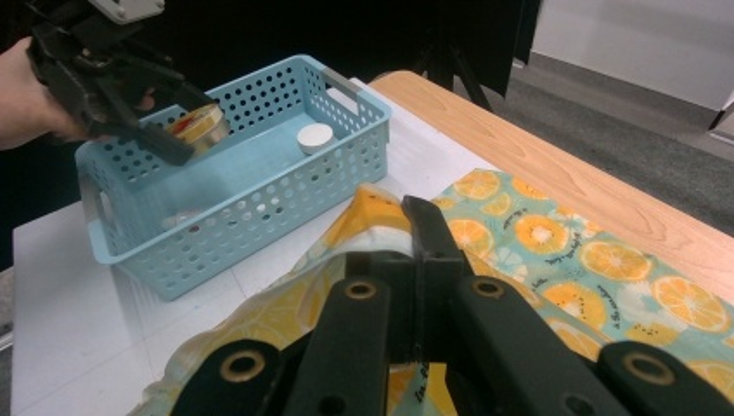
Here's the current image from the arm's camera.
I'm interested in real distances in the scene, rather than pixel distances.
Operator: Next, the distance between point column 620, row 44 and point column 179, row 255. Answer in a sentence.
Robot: Measured in 3D, the distance from point column 620, row 44 to point column 179, row 255 is 1712 millimeters.
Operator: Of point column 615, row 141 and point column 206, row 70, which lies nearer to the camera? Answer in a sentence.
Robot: The nearer to the camera, of point column 615, row 141 and point column 206, row 70, is point column 206, row 70.
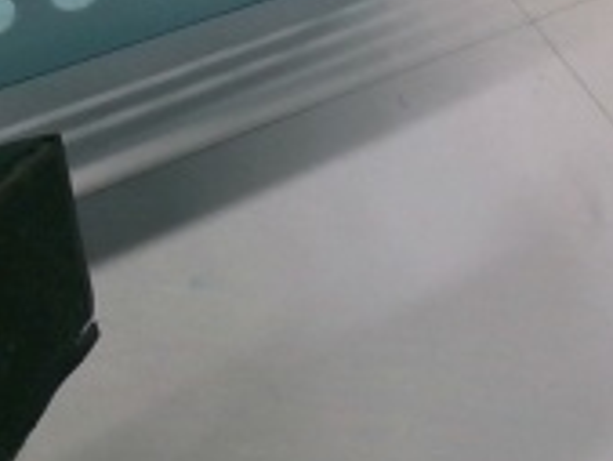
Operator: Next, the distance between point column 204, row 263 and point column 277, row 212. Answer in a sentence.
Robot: Measured in 3D, the distance from point column 204, row 263 to point column 277, row 212 is 17 millimeters.
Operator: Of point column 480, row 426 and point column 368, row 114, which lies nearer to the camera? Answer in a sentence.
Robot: The nearer to the camera, of point column 480, row 426 and point column 368, row 114, is point column 480, row 426.
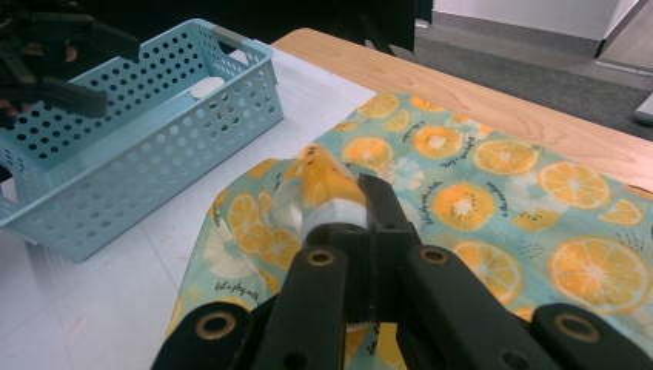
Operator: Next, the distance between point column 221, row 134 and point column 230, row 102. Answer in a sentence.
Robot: Measured in 3D, the distance from point column 221, row 134 to point column 230, row 102 is 37 millimeters.
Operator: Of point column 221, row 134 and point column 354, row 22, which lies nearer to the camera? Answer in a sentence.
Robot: The nearer to the camera, of point column 221, row 134 and point column 354, row 22, is point column 221, row 134.
